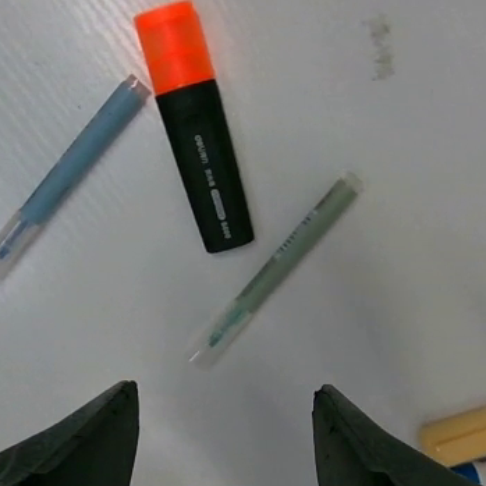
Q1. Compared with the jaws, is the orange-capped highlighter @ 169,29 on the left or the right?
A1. Left.

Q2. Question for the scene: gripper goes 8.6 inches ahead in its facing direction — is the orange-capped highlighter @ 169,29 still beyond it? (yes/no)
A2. No.

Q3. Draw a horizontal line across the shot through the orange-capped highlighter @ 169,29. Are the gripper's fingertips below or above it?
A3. Below.

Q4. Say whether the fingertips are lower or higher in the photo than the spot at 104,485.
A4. Higher.

